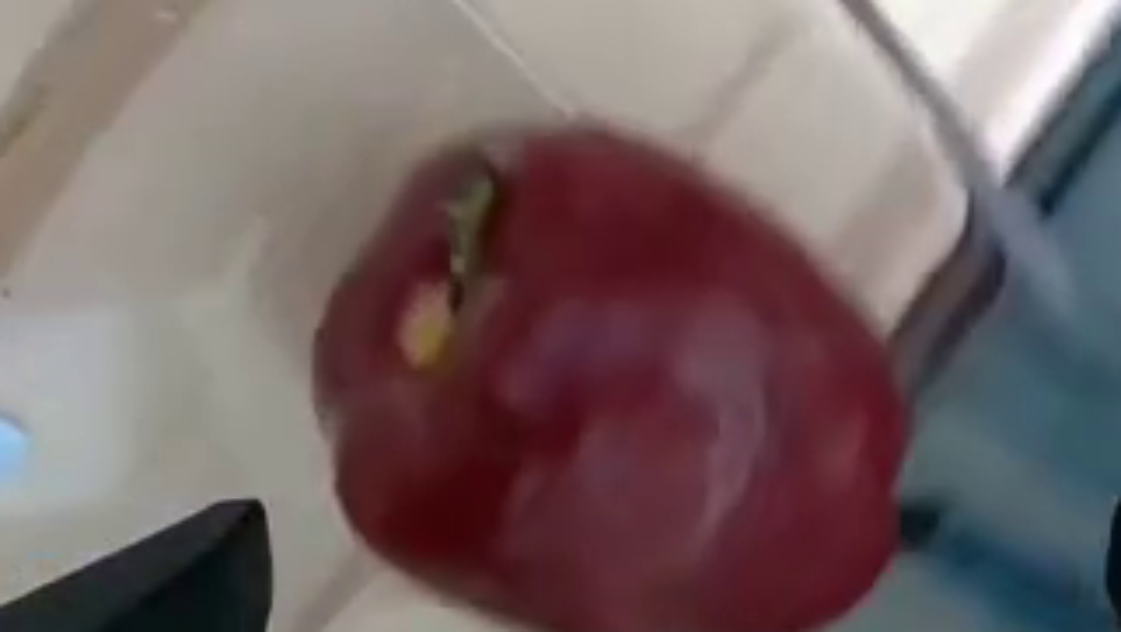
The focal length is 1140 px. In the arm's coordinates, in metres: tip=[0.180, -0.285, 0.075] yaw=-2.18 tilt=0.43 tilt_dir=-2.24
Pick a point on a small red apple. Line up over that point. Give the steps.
Small red apple: pixel (612, 389)
Going straight down, the gripper lands at: (647, 506)
Offset right in the picture ≈ -0.002 m
Offset up in the picture ≈ 0.011 m
Picture right, in the arm's axes = (cos(yaw), sin(yaw)) = (cos(-2.18), sin(-2.18)) = (-0.572, -0.820)
Picture up, in the arm's axes = (-sin(yaw), cos(yaw)) = (0.820, -0.572)
Move = offset right × picture right + offset up × picture up = -0.002 × (-0.572, -0.820) + 0.011 × (0.820, -0.572) = (0.010, -0.005) m
Goal = tip + move = (0.180, -0.285) + (0.010, -0.005) = (0.190, -0.290) m
Length of the move = √(0.010² + (-0.005)²) = 0.011 m
Lined up already (within 0.02 m)? 0.011 < 0.02, so yes
